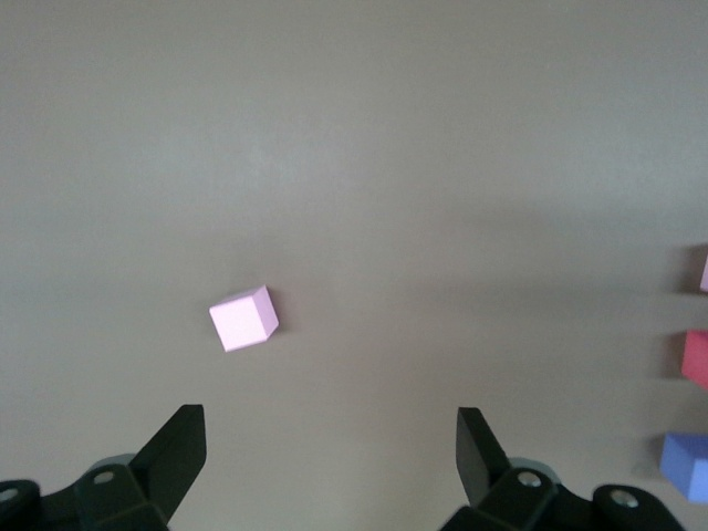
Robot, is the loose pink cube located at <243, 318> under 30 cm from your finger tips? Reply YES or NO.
NO

